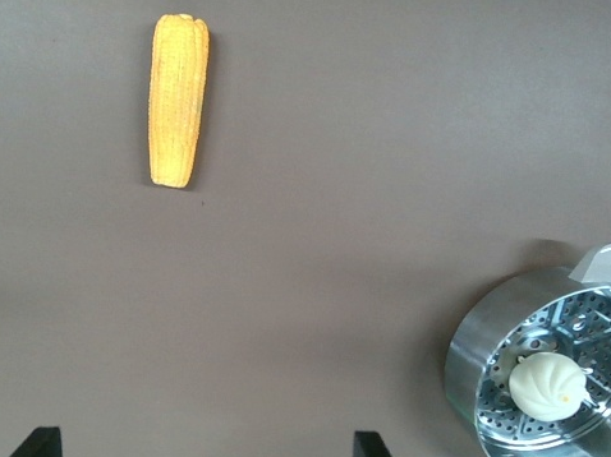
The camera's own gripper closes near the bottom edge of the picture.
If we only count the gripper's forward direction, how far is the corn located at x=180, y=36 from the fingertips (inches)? About 11.8 in, forward only.
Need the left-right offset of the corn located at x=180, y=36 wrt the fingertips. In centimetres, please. Maybe 4.3 cm to the left.
